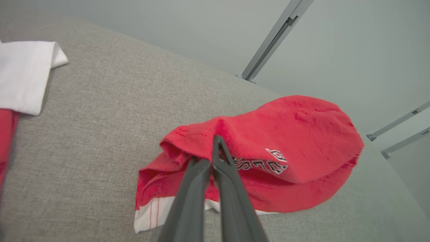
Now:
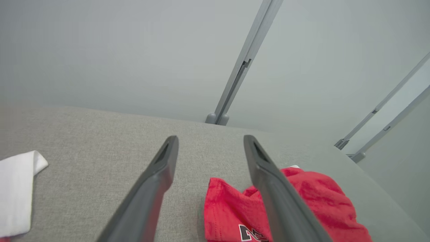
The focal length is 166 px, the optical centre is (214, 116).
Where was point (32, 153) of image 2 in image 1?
[53, 44]
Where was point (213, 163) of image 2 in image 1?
[239, 108]
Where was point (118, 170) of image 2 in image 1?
[140, 86]
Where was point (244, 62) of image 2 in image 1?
[289, 18]
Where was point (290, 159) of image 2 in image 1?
hidden
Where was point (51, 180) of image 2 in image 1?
[69, 76]
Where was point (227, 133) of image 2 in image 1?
[256, 88]
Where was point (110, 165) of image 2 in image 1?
[132, 80]
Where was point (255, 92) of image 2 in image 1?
[291, 60]
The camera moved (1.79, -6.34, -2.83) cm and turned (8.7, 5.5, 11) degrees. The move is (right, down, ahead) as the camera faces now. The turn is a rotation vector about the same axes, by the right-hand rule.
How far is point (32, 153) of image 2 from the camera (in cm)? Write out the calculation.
Same point in image 1: (53, 44)
Lens distortion: too large to triangulate
Depth ≈ 19.1 cm
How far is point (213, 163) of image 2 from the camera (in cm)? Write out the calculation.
Same point in image 1: (239, 108)
Lens distortion: small
With the camera's turn undone = (239, 108) rotated by (-8.7, -5.5, -11) degrees = (223, 130)
Shift in y = 130 - 163 = -33 px
Pixels from centre = 130 - 116 = 14 px
Depth = (focal length × move down - pixels from centre × move ahead) / shift = (166 × (-6.34) - 14 × (-2.83)) / (-33) = (-1052.44 - (-39.62)) / (-33) = -1012.82 / (-33) = 30.7 cm
